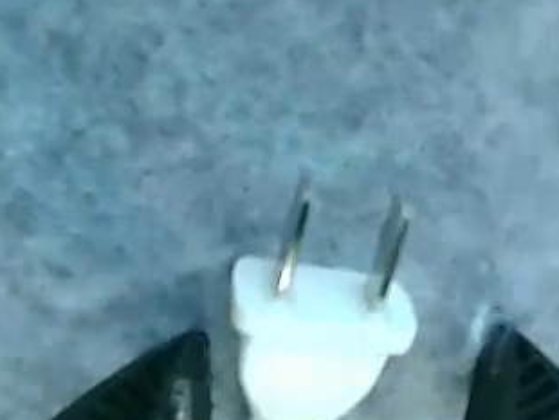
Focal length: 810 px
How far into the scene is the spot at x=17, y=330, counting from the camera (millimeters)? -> 113 mm
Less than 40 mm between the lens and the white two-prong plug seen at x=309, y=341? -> Nope
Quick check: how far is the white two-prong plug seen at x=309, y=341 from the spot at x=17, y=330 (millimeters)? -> 43 mm
